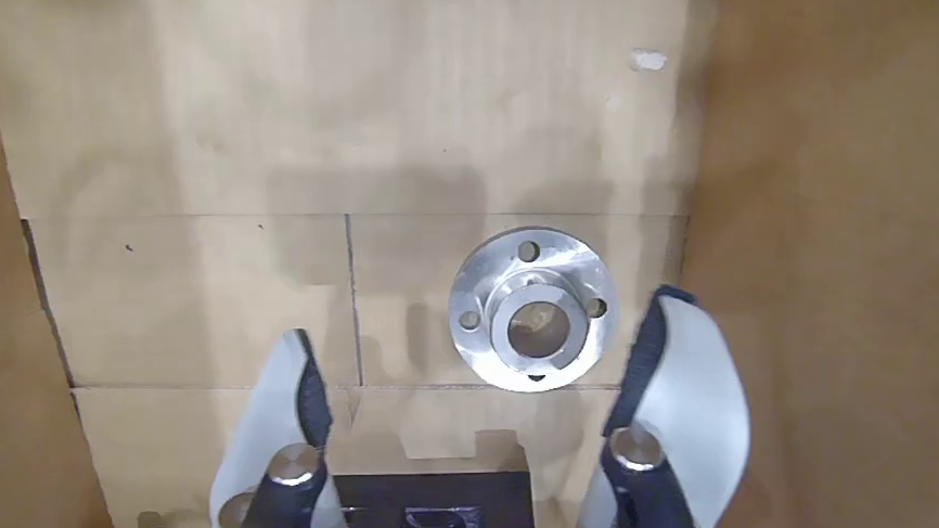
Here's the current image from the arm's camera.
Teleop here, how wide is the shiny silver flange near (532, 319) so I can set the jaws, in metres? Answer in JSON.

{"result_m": 0.057}

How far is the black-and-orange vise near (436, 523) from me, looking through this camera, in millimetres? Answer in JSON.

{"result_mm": 191}

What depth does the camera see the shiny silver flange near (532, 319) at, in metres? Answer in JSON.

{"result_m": 0.181}

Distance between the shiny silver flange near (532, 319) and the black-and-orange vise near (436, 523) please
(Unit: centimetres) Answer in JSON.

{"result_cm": 8.1}

